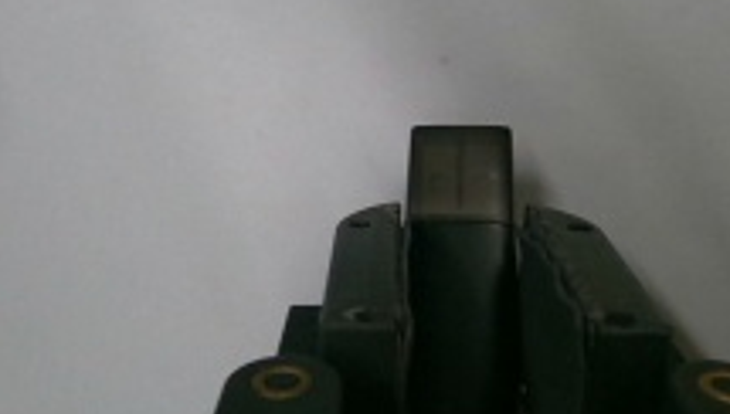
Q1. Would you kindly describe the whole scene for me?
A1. Two dark jaws reach in from the bottom of the picture, with a dark, block-like object between them whose far end looks smoky and translucent. Brass-coloured rings can be seen on the gripper near the bottom. The background is a plain, pale grey surface in dim light.

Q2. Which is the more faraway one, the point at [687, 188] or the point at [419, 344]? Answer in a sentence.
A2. The point at [687, 188] is the more distant one.

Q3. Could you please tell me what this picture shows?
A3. A dark gripper holds a dark rectangular object with a smoky, see-through-looking end in front of a plain pale grey surface.

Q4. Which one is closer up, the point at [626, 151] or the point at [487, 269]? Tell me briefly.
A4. Should be the point at [487, 269].

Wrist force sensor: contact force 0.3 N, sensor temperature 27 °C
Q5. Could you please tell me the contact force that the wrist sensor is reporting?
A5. 0.3 N

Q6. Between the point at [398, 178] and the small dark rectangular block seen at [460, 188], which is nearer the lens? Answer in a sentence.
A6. I'd say the small dark rectangular block seen at [460, 188].

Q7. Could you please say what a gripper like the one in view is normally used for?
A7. Grasping and holding things

